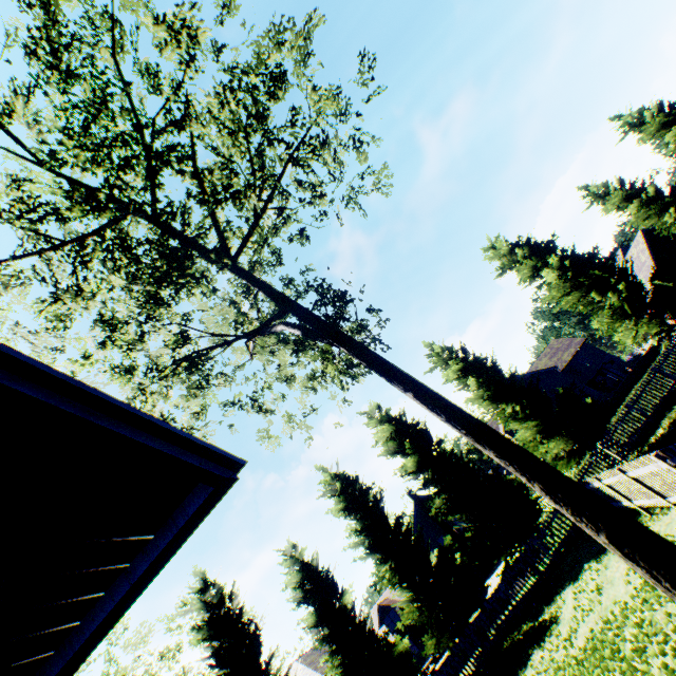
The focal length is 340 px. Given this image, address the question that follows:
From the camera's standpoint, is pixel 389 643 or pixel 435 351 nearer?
pixel 389 643

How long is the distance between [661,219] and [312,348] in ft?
88.5

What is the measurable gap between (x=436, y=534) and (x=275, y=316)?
42.7 metres

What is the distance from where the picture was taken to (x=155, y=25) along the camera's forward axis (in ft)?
37.0

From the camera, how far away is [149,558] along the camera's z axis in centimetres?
241

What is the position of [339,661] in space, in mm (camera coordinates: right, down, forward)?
(79, 16118, 16828)

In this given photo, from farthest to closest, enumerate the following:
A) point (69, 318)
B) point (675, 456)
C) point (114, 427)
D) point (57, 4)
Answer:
point (69, 318) > point (57, 4) > point (675, 456) > point (114, 427)

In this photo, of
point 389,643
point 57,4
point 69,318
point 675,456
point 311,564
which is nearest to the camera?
point 675,456

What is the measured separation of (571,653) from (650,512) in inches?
173

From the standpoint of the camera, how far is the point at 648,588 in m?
7.01

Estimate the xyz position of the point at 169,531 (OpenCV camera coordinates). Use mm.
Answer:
(-1217, 1400, 2441)

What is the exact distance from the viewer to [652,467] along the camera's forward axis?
6918 mm

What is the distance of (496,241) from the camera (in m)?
25.1

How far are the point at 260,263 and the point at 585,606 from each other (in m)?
16.2

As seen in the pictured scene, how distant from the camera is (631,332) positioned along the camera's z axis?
2086cm

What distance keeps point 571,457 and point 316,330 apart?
16609mm

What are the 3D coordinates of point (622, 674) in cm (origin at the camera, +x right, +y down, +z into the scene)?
(483, 571, 574)

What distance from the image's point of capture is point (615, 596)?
8.11m

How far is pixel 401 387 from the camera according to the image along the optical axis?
9273mm

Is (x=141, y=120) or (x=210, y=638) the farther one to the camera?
(x=210, y=638)

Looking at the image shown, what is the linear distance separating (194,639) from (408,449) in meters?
16.4

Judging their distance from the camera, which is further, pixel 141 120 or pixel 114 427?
pixel 141 120

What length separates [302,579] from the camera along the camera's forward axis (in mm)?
19766
